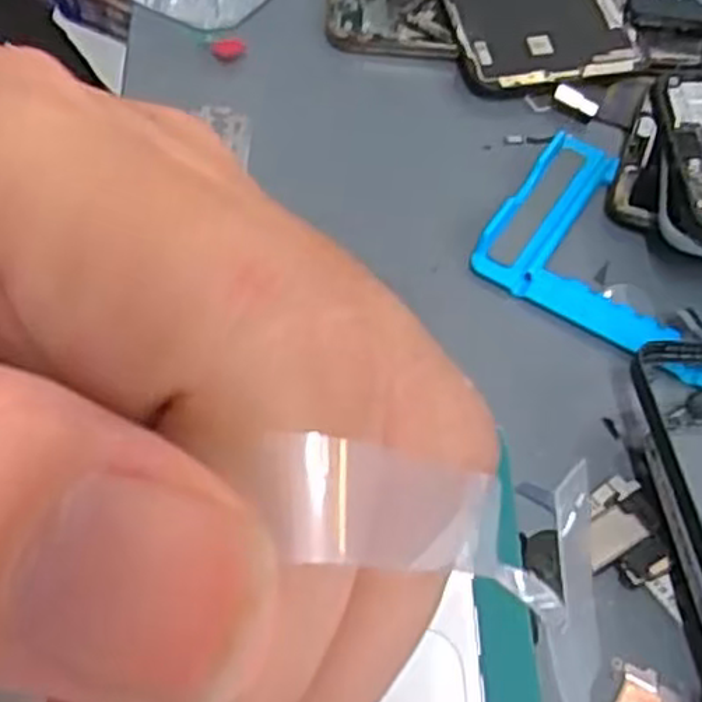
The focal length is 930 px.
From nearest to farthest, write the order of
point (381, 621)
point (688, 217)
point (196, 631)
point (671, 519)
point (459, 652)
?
1. point (196, 631)
2. point (381, 621)
3. point (459, 652)
4. point (671, 519)
5. point (688, 217)

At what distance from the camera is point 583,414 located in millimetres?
254

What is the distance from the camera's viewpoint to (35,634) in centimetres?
6.9

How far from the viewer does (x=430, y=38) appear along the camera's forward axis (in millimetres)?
337

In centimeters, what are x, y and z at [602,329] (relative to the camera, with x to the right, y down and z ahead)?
(7.4, -0.6, 26.9)

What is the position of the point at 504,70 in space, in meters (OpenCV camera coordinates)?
(0.054, -0.099, 0.322)

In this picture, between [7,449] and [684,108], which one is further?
[684,108]

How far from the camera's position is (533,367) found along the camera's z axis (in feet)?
0.863

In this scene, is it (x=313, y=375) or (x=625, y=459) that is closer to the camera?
(x=313, y=375)

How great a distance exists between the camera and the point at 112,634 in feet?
0.218

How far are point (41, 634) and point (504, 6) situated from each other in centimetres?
31.2

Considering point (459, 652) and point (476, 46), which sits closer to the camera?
point (459, 652)

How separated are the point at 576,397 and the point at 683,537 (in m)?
0.051

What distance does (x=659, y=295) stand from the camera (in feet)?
0.905

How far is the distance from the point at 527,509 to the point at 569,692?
0.155ft

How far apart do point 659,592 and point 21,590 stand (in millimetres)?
190

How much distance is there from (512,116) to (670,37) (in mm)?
72

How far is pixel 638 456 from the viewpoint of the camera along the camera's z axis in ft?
0.809

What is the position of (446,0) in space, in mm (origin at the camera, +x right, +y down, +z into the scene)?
(35, -128, 335)

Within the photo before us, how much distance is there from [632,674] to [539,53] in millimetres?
213

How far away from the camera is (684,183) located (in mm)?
263

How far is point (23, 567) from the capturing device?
0.069 meters

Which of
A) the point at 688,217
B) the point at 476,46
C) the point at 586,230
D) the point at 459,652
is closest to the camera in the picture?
the point at 459,652
